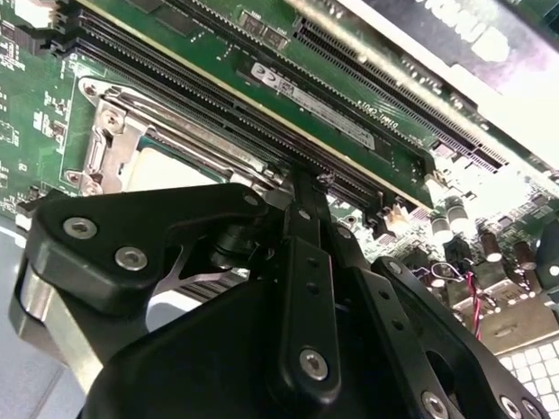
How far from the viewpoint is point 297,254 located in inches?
3.62

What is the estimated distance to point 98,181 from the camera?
0.17 metres

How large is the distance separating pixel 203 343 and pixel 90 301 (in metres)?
0.02

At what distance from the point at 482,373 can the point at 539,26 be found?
7.3cm

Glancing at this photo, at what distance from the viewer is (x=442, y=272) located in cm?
17.5

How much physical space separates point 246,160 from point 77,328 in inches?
4.01

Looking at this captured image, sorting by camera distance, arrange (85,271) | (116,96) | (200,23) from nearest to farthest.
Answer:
1. (85,271)
2. (200,23)
3. (116,96)

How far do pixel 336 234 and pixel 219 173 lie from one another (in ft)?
0.20

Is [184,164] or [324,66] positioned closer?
[324,66]

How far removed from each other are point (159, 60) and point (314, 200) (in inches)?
2.98

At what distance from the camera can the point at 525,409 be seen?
78 millimetres

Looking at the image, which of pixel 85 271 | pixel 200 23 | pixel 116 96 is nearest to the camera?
pixel 85 271

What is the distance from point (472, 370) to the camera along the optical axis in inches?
3.35

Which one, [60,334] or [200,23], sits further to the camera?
[200,23]

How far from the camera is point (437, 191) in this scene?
0.425 ft

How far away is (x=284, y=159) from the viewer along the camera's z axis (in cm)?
14.9

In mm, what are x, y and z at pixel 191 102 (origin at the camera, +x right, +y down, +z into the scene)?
(-34, -41, 136)

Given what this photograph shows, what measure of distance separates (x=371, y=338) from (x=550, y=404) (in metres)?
0.11

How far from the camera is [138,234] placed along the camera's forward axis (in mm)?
77

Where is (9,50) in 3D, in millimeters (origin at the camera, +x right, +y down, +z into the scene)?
(-106, -62, 137)

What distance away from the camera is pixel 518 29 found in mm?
47

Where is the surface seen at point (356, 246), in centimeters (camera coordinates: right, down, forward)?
(2.6, 1.3, 12.2)

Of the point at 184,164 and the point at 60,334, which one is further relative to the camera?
the point at 184,164
